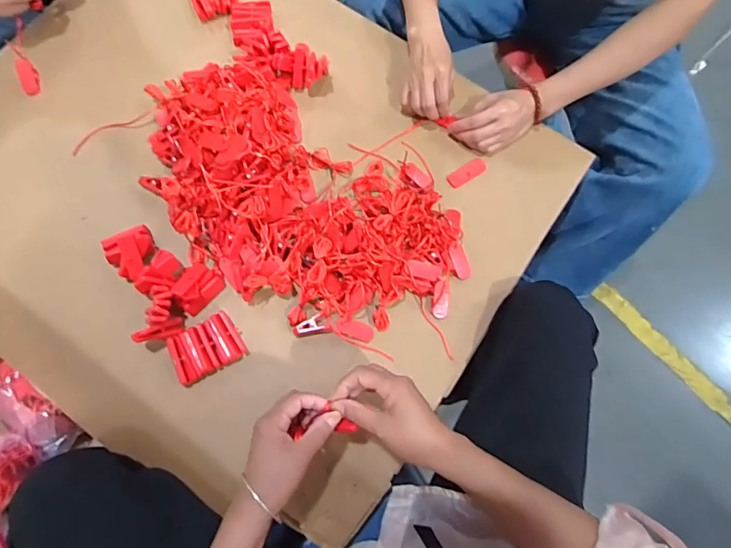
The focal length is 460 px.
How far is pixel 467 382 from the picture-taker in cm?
59.0

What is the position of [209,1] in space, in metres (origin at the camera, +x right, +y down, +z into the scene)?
(-0.240, -0.416, 0.684)

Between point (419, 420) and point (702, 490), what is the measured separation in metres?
0.934

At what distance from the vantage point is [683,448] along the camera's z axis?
1039 millimetres

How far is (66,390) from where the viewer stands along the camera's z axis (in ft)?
1.948

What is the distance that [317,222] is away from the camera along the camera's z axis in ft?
1.980

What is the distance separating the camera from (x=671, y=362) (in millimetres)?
1069

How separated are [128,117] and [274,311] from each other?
0.368 metres

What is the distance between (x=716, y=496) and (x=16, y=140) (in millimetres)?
1465

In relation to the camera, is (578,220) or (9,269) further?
(578,220)

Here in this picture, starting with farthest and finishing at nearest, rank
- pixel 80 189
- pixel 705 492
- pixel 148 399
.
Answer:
pixel 705 492 → pixel 80 189 → pixel 148 399

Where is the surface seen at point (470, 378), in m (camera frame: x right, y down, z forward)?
(0.132, 0.133, 0.590)

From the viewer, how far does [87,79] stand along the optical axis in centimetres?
65.9

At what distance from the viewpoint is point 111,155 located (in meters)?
0.629

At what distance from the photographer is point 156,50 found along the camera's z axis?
68.1 centimetres

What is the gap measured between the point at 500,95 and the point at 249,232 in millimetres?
397

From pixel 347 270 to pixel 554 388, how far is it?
28.5 cm

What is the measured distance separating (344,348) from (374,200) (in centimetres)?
19.9

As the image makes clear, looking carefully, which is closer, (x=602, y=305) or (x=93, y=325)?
(x=93, y=325)

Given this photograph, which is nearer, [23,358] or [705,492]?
[23,358]

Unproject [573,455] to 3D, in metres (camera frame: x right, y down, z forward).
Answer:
(0.234, 0.206, 0.534)

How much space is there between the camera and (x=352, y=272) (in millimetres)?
576

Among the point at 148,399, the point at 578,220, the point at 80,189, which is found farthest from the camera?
the point at 578,220
